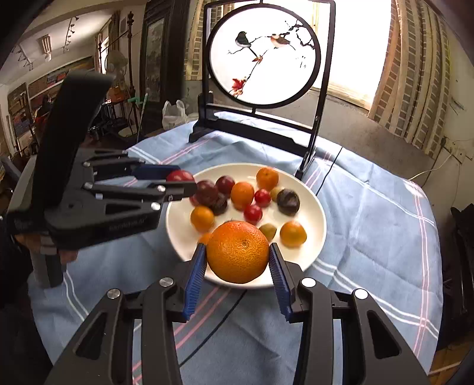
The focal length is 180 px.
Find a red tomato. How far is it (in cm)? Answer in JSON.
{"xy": [262, 197], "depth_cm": 31.1}
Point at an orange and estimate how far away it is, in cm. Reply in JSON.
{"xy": [237, 248], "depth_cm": 10.8}
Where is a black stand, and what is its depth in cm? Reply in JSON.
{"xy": [208, 123], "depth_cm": 54.3}
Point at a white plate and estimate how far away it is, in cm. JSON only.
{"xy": [183, 235], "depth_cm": 26.7}
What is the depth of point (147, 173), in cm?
17.2
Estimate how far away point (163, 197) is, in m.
0.14
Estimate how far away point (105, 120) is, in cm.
261.1
